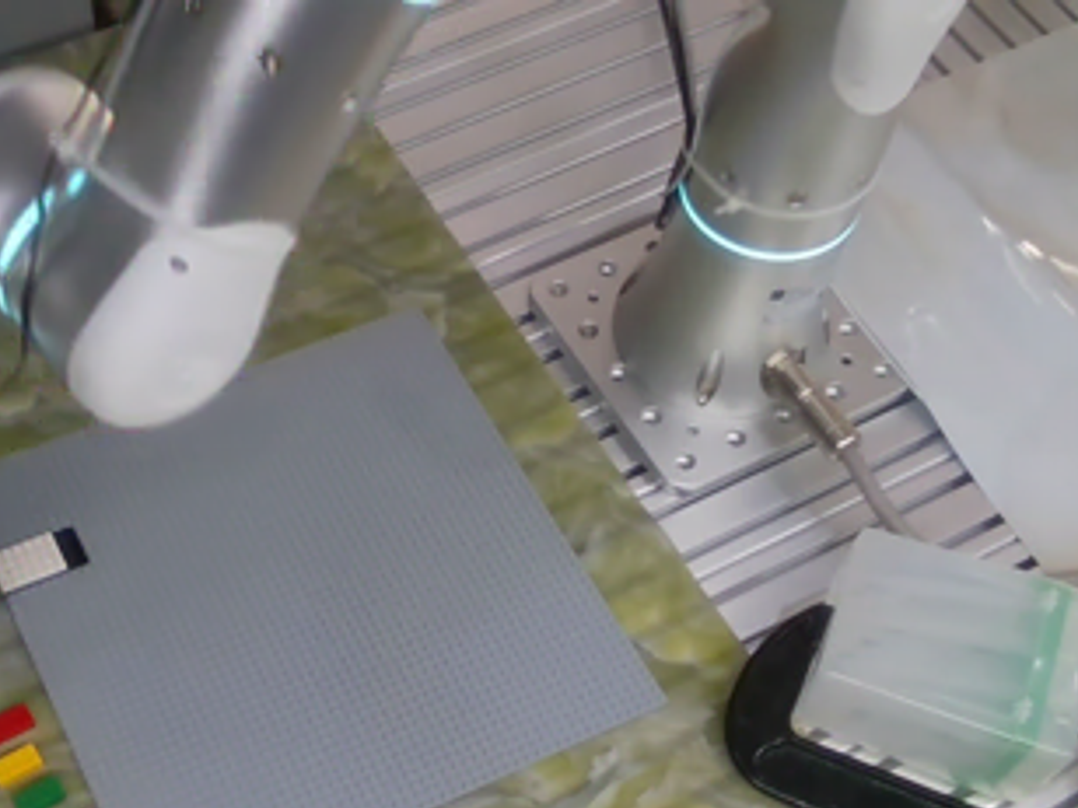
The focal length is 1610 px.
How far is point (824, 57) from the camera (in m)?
0.929
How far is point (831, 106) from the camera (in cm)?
96.0
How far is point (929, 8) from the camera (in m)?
0.901
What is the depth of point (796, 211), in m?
1.041
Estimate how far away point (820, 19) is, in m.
0.906
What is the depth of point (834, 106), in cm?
96.0
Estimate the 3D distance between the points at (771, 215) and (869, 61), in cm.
14.2
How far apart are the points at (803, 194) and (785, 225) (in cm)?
2.9
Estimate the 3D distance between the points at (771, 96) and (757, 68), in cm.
1.9
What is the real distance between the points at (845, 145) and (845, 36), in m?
0.099
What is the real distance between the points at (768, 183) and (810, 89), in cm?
7.9
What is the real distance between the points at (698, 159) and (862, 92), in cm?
13.5
